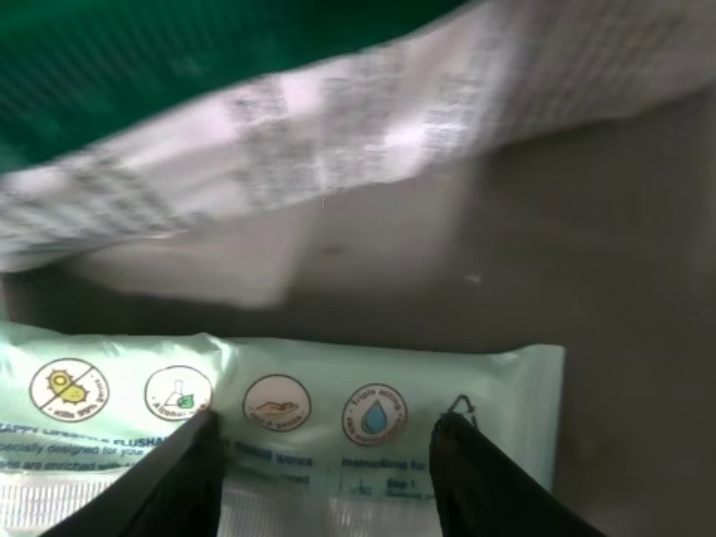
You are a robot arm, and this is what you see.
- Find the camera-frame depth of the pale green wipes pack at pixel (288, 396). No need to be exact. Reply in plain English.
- The depth is 9cm.
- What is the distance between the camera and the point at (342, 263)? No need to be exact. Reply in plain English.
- Looks like 11cm.
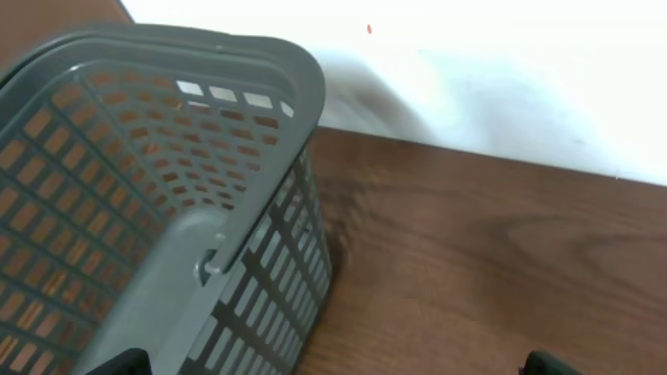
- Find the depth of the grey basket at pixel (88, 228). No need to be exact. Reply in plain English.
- The depth is 47cm.
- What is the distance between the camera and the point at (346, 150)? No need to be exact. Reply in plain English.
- Looks like 63cm.
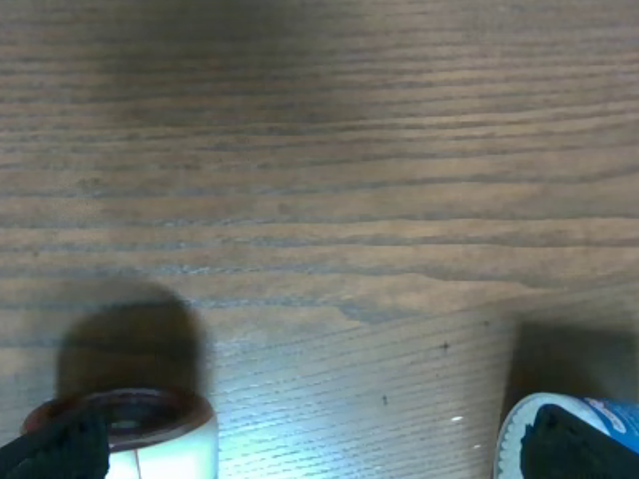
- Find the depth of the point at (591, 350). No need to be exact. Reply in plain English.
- The depth is 26cm.
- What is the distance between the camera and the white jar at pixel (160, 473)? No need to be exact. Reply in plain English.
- Looks like 16cm.
